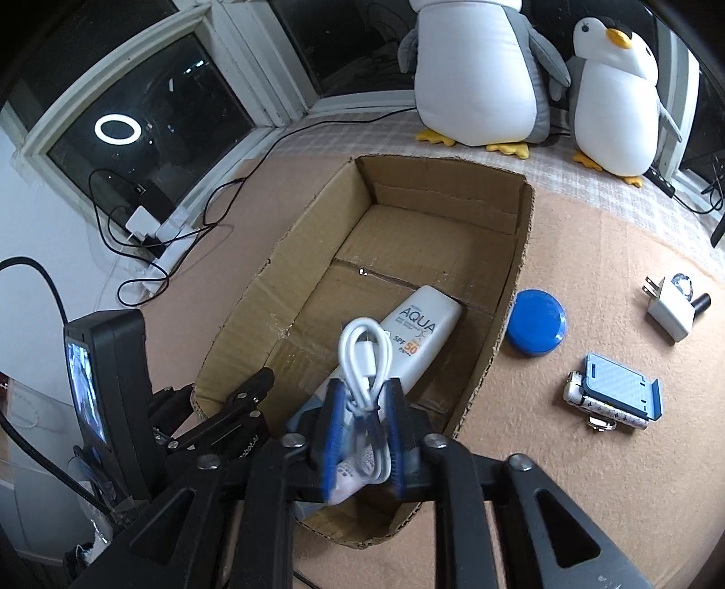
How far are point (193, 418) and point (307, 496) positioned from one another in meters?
0.247

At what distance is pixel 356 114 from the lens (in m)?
0.422

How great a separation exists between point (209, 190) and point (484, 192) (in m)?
0.488

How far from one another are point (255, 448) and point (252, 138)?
603mm

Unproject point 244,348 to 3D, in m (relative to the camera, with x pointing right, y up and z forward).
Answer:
(-0.095, -0.026, 0.209)

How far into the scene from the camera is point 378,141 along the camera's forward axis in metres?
0.356

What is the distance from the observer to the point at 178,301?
0.337 metres

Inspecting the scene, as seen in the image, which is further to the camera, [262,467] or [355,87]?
[355,87]

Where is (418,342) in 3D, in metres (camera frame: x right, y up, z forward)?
(0.036, -0.018, 0.177)

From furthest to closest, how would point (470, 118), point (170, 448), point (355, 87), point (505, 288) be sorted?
point (355, 87)
point (470, 118)
point (505, 288)
point (170, 448)

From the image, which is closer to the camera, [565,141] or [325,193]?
[325,193]

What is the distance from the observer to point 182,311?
323 millimetres

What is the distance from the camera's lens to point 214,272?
33.2 cm

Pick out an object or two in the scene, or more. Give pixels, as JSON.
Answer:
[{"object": "ring light", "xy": [119, 130]}]

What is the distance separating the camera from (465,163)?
187 mm

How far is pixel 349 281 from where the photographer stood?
0.812 ft

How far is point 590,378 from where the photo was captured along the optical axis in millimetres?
139

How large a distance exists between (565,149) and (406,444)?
0.402 meters
